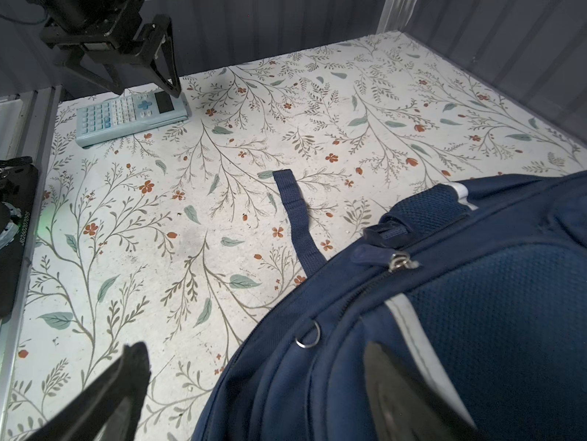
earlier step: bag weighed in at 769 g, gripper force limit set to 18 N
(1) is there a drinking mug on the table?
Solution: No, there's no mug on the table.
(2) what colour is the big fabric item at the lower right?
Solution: It's navy blue.
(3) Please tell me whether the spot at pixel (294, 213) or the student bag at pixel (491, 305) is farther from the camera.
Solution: the spot at pixel (294, 213)
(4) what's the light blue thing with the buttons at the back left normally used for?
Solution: doing calculations
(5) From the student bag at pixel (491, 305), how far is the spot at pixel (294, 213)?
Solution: 0.180 m
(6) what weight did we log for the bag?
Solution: 769 g
